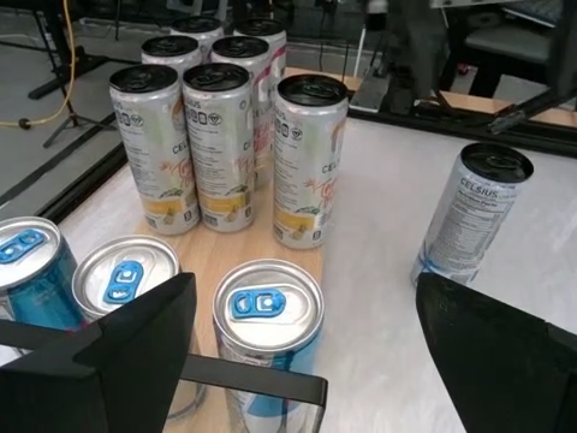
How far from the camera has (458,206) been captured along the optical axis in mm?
324

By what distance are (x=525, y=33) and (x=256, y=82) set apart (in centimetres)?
77.6

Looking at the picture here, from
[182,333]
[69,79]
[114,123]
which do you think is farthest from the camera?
[69,79]

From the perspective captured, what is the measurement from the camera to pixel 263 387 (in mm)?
147

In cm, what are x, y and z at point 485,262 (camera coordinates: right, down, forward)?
(21.7, 5.1, 44.0)

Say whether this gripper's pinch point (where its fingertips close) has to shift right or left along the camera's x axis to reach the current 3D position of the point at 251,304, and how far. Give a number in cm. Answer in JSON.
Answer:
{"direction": "left", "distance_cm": 2.1}

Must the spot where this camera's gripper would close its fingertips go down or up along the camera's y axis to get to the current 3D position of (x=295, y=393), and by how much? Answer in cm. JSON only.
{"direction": "down", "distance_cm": 4.7}

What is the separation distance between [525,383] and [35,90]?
307.9 centimetres

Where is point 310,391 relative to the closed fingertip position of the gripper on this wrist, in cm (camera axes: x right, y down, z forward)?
(0.4, 4.6, 3.8)

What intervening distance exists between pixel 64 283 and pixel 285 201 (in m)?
0.193

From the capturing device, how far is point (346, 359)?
13.66 inches

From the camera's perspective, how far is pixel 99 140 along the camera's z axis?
6.845ft

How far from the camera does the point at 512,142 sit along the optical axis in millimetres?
618

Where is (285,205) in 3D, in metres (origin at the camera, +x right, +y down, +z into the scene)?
(-0.003, -0.010, 0.347)

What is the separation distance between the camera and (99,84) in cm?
258.4

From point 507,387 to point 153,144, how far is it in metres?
0.297

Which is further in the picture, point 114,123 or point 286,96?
point 114,123

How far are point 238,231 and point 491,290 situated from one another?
26.8cm

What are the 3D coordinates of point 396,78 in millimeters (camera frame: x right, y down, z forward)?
(174, -224, 644)

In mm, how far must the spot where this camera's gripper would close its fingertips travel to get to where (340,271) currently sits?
318

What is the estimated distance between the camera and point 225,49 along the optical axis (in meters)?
0.353

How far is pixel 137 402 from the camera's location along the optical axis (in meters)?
0.069

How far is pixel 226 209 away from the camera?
1.210 feet

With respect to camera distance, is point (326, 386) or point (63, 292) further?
point (63, 292)

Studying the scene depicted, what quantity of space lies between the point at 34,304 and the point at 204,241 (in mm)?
203

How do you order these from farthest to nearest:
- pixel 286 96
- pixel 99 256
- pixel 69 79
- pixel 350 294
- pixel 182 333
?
pixel 69 79 → pixel 350 294 → pixel 286 96 → pixel 99 256 → pixel 182 333

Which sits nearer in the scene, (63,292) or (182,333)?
(182,333)
